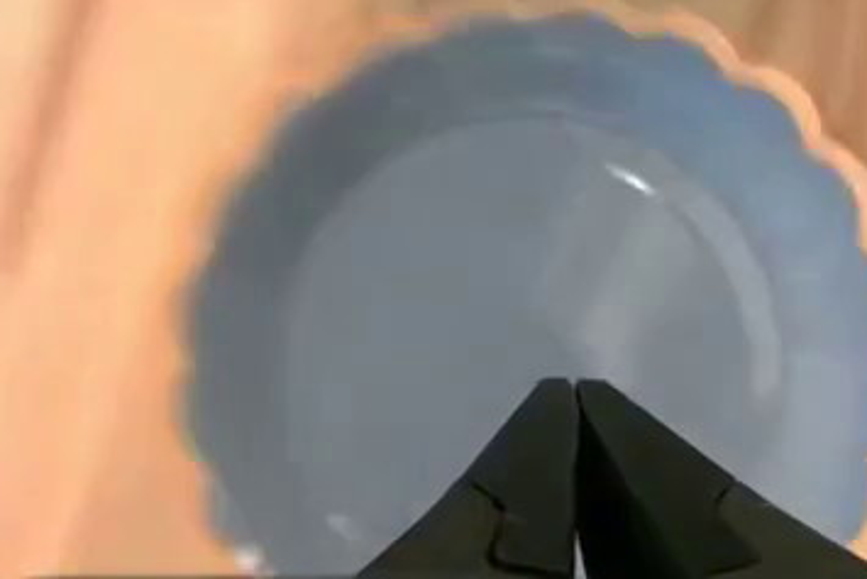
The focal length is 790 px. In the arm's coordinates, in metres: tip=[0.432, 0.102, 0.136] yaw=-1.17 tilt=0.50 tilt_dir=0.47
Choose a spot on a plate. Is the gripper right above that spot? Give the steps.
Plate: at (553, 201)
Spot straight below the gripper: (565, 412)
Offset right in the picture ≈ -0.003 m
Offset up in the picture ≈ 0.067 m
Picture right, in the arm's axes = (cos(yaw), sin(yaw)) = (cos(-1.17), sin(-1.17)) = (0.390, -0.921)
Picture up, in the arm's axes = (-sin(yaw), cos(yaw)) = (0.921, 0.390)
Move = offset right × picture right + offset up × picture up = -0.003 × (0.390, -0.921) + 0.067 × (0.921, 0.390) = (0.061, 0.029) m
Goal = tip + move = (0.432, 0.102) + (0.061, 0.029) = (0.493, 0.131) m
Length of the move = √(0.061² + 0.029²) = 0.068 m
Lined up (within 0.02 m)? 0.068 ≥ 0.02, so no
